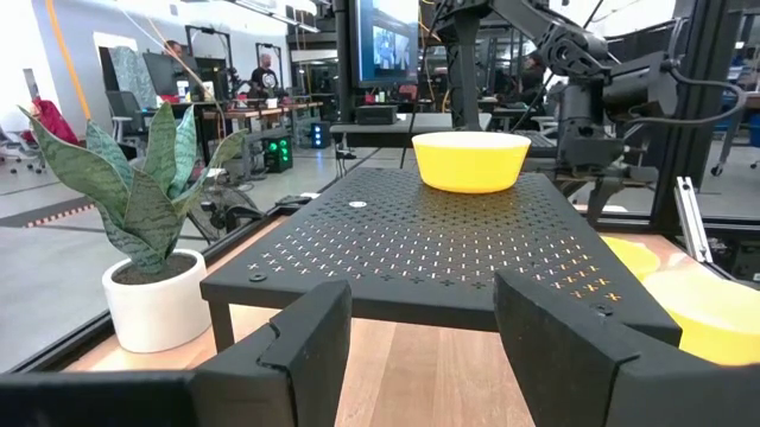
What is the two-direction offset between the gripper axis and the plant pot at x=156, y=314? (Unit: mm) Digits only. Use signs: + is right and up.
-232, -161
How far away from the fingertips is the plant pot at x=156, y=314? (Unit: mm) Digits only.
357
